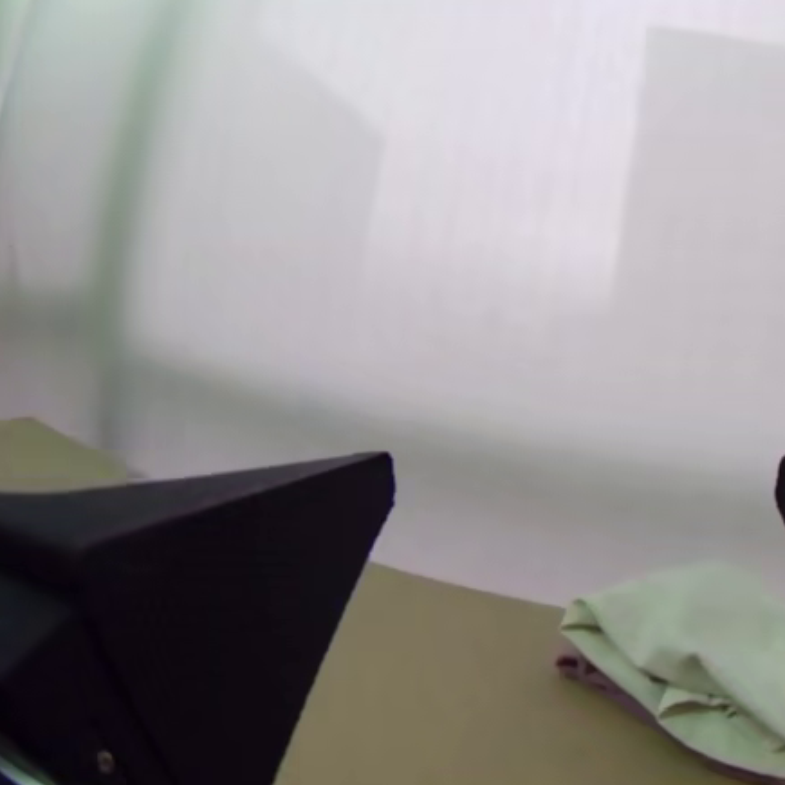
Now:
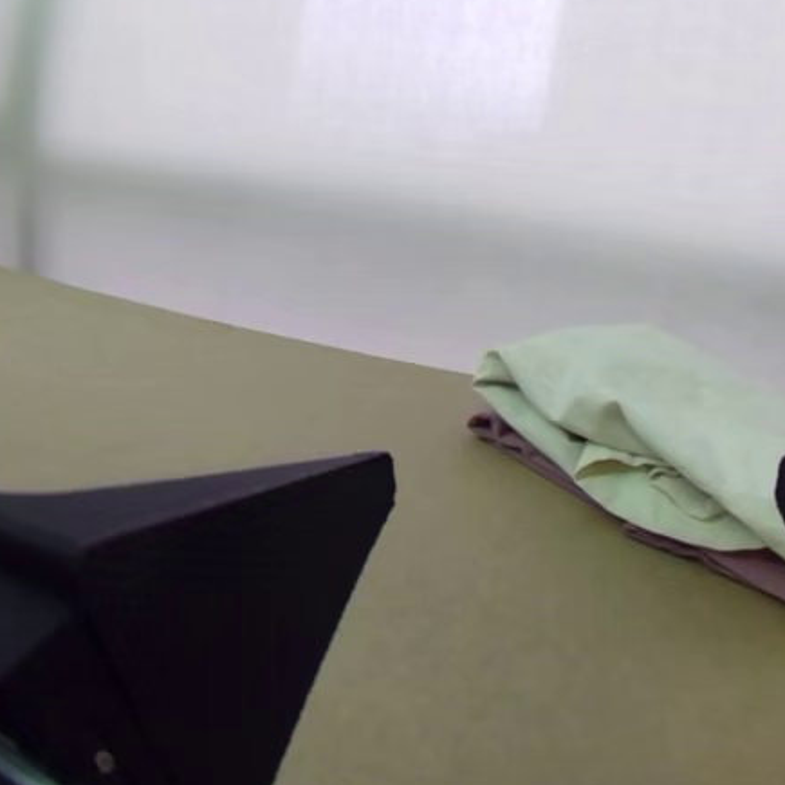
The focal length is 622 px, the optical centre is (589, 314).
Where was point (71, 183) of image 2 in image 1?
[155, 381]
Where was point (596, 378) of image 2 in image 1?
[676, 626]
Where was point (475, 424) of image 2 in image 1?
[562, 664]
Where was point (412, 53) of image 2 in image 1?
[492, 296]
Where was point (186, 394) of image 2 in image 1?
hidden
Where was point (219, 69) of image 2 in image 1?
[304, 295]
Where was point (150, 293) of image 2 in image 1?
hidden
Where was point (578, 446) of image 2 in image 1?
[660, 688]
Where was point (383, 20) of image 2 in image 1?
[463, 262]
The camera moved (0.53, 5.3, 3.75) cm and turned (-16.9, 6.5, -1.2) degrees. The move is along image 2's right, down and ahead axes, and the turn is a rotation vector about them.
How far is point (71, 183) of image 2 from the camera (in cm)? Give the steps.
Same point in image 1: (155, 381)
Lens distortion: too large to triangulate
Depth ≈ 57.6 cm
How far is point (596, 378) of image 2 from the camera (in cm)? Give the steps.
Same point in image 1: (676, 626)
Lens distortion: too large to triangulate
Depth ≈ 39.3 cm
